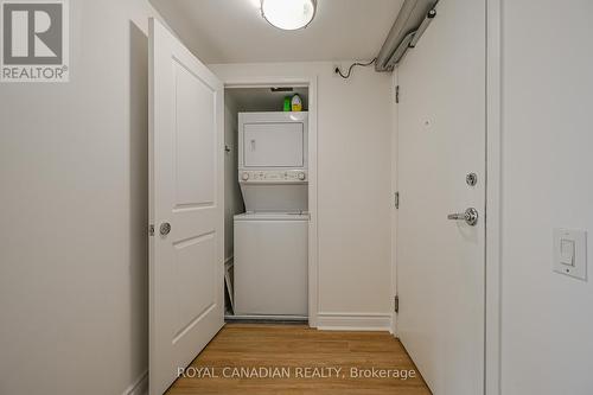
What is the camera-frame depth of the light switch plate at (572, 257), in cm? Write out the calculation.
Opposite edges: (571, 229), (571, 277)
True span parallel to the image plane: about 11.9 cm
Span in pixels = 277 - 229 = 48 px
Focal length: about 260 px
Depth = focal length * true span / span in pixels = 260 * 11.9 / 48 = 64.5 cm
